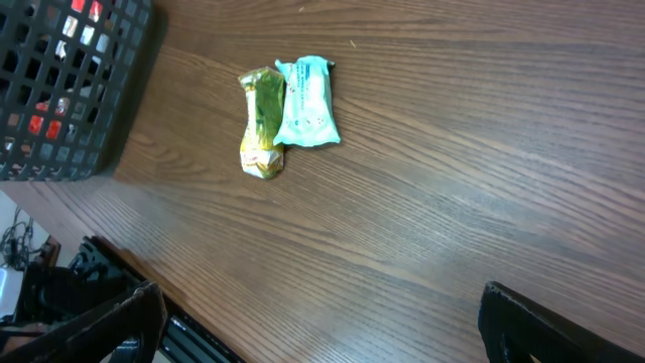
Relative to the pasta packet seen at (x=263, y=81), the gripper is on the right.
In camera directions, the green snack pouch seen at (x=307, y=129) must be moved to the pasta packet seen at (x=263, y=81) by 2.2 inches left, 2.4 inches up and 0.2 inches forward.
